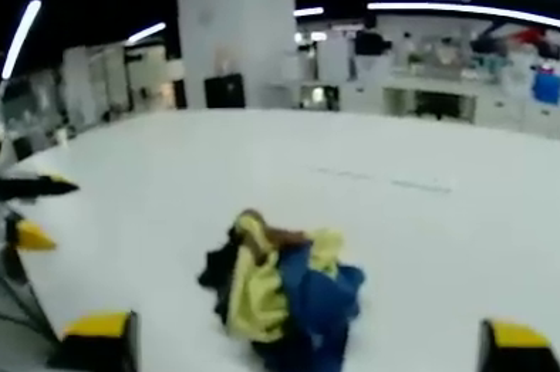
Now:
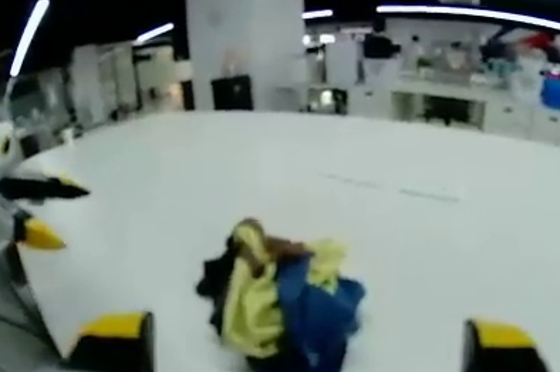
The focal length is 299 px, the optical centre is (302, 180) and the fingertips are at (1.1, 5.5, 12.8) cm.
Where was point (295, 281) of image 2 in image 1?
[298, 267]
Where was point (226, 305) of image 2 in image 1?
[232, 293]
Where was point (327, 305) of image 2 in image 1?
[329, 291]
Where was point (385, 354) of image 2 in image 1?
[387, 338]
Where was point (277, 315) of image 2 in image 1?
[282, 300]
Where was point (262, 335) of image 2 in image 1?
[267, 320]
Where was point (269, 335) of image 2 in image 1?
[274, 320]
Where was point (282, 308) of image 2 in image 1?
[285, 294]
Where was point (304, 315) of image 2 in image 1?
[306, 302]
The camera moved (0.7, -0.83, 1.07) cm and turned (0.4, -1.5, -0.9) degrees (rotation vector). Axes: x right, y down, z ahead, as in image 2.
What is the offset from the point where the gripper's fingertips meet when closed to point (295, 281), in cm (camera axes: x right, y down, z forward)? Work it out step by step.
In image 1: (298, 267)
Lens distortion: too large to triangulate
Depth by eye ≈ 26.4 cm
Right of the camera ≈ -0.6 cm
Down from the camera ≈ 9.2 cm
Offset = (right, down, depth) − fingertips = (-0.6, 9.2, 26.4) − (1.1, 5.5, 12.8) = (-1.7, 3.7, 13.6) cm
Between the fingers? no
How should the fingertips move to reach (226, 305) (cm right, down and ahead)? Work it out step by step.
In image 1: (232, 293)
Lens distortion: too large to triangulate
Depth by eye ≈ 24.2 cm
Right of the camera ≈ -6.7 cm
Down from the camera ≈ 11.1 cm
Offset = (right, down, depth) − fingertips = (-6.7, 11.1, 24.2) − (1.1, 5.5, 12.8) = (-7.8, 5.6, 11.4) cm
Between the fingers? no
